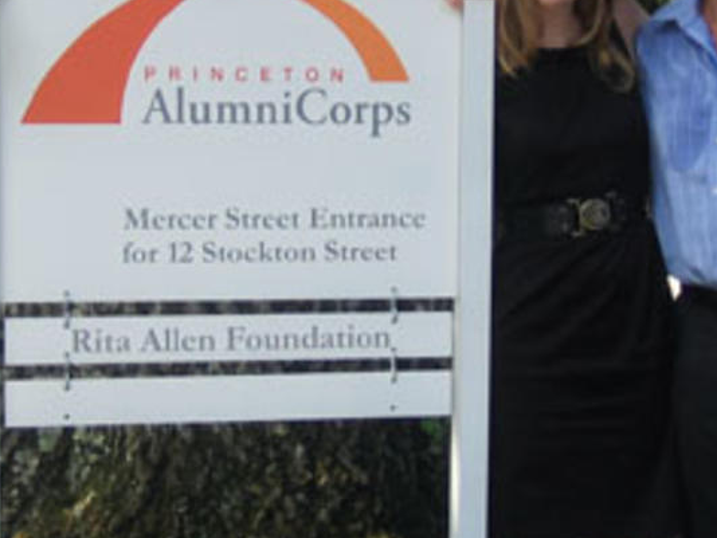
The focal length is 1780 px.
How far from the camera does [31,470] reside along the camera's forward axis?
4.29m

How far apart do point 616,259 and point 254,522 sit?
1.17m

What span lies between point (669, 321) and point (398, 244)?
64cm

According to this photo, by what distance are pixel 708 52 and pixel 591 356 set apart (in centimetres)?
65

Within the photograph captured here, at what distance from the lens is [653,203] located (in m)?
3.70

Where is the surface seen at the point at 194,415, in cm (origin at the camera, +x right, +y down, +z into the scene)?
(-31, 28, 338)

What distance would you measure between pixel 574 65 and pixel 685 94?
9.0 inches

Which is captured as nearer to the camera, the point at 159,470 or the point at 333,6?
the point at 333,6

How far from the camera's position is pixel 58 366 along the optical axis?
345 cm

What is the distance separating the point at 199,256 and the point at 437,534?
1390mm

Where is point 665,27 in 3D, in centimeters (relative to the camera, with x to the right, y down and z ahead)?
(62, -49, 366)

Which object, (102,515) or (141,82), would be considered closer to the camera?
(141,82)

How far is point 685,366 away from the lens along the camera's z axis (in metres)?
3.64

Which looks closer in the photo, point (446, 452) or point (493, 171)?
point (493, 171)

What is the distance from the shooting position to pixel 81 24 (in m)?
3.25

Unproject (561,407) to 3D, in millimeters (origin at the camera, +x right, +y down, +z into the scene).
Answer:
(406, 277, 3590)

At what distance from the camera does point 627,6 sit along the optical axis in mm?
3739

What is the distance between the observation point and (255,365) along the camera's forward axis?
4.19 m

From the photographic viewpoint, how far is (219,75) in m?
3.32

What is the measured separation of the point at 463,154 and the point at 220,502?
1.21 metres

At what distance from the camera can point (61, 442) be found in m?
4.28
